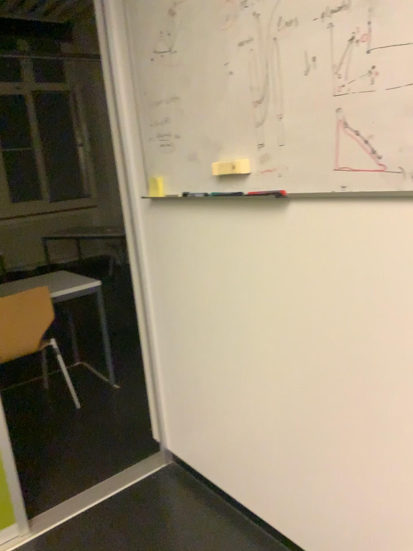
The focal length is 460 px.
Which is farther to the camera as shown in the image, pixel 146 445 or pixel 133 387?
pixel 133 387

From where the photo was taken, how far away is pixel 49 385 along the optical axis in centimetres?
309

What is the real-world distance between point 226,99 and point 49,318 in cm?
183

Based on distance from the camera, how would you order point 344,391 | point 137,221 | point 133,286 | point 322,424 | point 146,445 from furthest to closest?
1. point 146,445
2. point 133,286
3. point 137,221
4. point 322,424
5. point 344,391

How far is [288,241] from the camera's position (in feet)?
4.39

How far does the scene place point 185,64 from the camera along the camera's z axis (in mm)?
1517

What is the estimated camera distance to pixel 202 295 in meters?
1.73

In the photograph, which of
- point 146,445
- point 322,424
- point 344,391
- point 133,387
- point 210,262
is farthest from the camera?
point 133,387

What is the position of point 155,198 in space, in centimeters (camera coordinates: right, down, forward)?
(-20, -28, 183)

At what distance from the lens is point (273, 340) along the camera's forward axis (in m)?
1.48

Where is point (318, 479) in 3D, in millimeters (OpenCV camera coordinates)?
(356, 663, 1454)

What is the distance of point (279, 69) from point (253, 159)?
25 cm

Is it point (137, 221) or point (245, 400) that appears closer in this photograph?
point (245, 400)

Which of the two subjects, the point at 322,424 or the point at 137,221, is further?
the point at 137,221

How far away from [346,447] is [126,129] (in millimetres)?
1351

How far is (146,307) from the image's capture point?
2066 millimetres

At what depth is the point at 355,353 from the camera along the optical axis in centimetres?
124

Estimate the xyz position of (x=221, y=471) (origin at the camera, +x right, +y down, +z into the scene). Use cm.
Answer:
(7, 84, 192)

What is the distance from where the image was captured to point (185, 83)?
5.03 ft

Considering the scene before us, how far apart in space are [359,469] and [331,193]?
78cm

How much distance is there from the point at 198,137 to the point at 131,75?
45 cm

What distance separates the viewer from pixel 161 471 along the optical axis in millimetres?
2162

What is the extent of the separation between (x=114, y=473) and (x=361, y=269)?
163 cm
